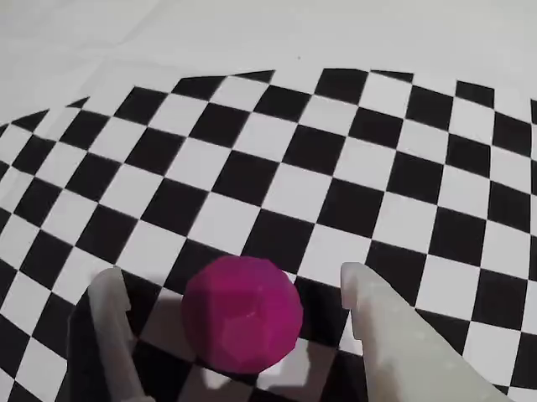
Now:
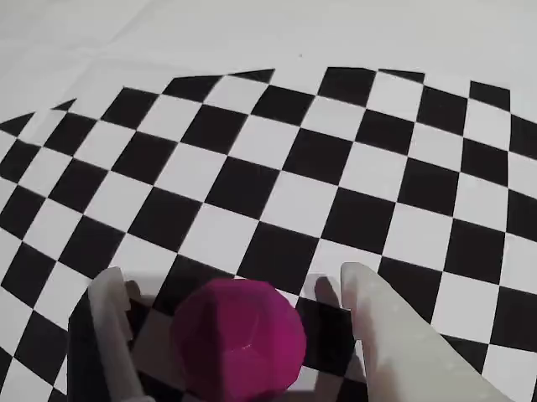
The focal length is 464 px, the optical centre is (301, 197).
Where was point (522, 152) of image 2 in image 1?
[504, 146]
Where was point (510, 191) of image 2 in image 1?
[492, 182]
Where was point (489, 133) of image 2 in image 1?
[473, 129]
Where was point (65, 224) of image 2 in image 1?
[81, 213]
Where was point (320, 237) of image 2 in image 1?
[316, 222]
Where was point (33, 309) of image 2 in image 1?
[51, 291]
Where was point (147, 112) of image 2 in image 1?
[157, 110]
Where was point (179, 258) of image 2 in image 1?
[189, 242]
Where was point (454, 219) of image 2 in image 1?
[438, 206]
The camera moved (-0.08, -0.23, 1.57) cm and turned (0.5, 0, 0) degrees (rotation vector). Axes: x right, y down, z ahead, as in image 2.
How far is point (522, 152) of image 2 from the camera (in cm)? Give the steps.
In image 1: (504, 146)
Lens distortion: too large to triangulate
Estimated depth ≈ 16.2 cm
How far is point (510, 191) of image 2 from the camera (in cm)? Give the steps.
In image 1: (492, 182)
Lens distortion: too large to triangulate
Estimated depth ≈ 15.1 cm
